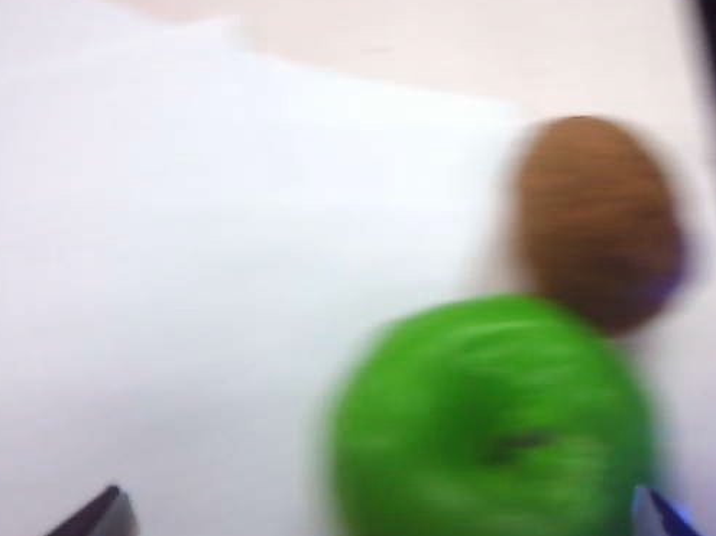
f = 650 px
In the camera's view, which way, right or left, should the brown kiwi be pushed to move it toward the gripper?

left

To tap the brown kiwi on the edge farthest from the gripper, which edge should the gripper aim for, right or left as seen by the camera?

right

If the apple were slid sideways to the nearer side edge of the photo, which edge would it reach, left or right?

right

